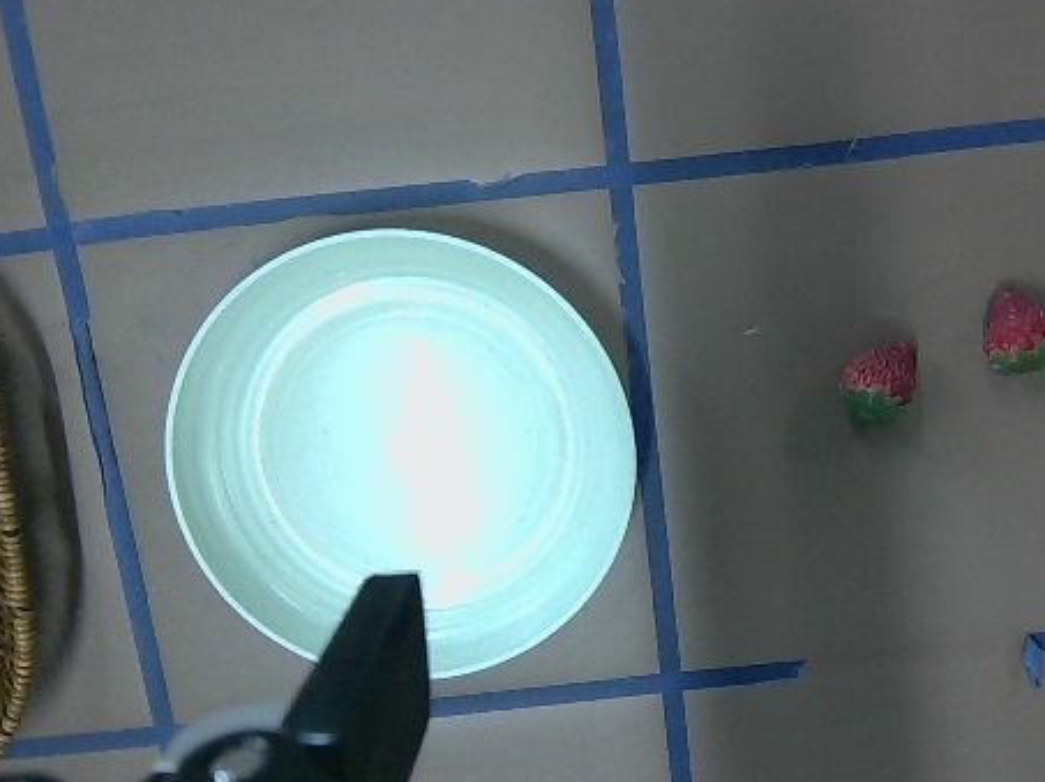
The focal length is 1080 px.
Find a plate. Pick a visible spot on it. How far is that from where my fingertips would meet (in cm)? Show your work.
Where the fingertips would meet: pixel (746, 600), depth ≈ 15.9 cm
Plate: pixel (397, 404), depth ≈ 46.7 cm
Ahead = object depth − fingertip depth = 46.7 − 15.9 = 30.8 cm
Right of the fingertips ≈ -12.9 cm
Down from the fingertips ≈ -1.0 cm
Total distance = √(ahead² + right² + down²) = √(30.8² + (-12.9)² + (-1.0)²) = 33.4 cm
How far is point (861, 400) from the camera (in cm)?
45.1
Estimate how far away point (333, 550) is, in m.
0.478
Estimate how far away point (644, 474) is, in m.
0.482
